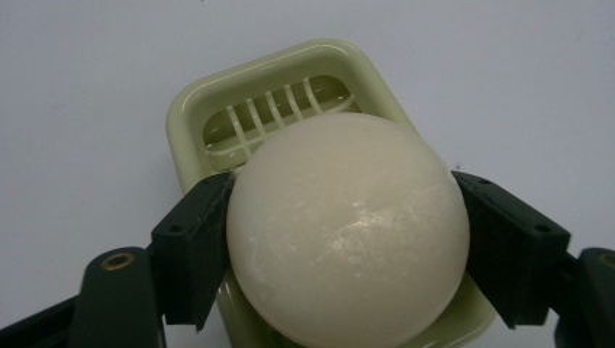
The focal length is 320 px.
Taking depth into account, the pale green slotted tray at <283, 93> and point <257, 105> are 12 millimetres apart.
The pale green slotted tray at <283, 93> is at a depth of 137 millimetres.
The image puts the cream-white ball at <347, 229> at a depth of 70 millimetres.
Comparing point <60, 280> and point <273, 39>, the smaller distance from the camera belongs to point <60, 280>.
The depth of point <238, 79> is 126 millimetres.
